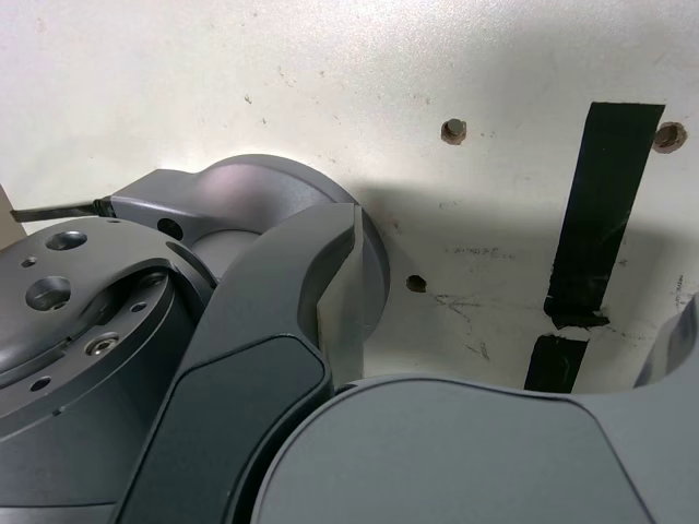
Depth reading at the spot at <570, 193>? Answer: about 5.5in
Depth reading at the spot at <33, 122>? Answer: about 7.8in
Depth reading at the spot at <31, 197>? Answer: about 9.0in
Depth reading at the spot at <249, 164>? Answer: about 6.4in
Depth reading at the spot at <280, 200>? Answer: about 6.3in
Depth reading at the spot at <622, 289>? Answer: about 6.0in
